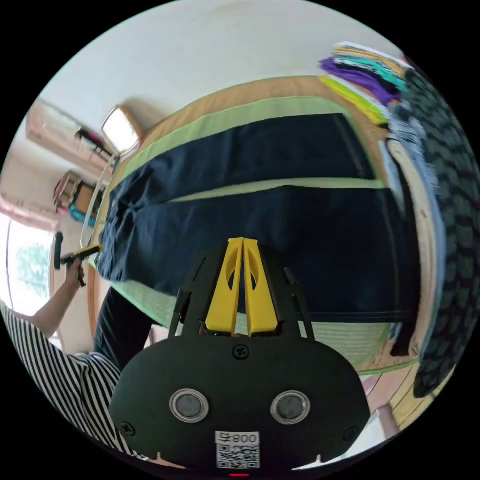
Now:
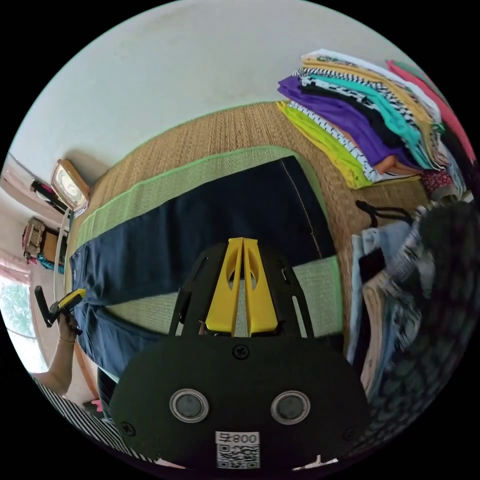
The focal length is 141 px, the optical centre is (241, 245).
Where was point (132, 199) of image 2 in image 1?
[197, 127]
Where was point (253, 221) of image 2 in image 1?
[308, 126]
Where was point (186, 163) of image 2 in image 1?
[252, 102]
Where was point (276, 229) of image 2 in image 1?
[325, 131]
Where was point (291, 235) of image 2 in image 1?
[336, 135]
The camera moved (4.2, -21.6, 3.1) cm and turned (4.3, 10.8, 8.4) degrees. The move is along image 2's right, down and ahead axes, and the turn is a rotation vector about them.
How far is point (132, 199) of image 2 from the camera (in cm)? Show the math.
In image 1: (197, 127)
Lens distortion: too large to triangulate
Depth by eye ≈ 32.1 cm
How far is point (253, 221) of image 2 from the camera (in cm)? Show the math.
In image 1: (308, 126)
Lens distortion: too large to triangulate
Depth by eye ≈ 22.9 cm
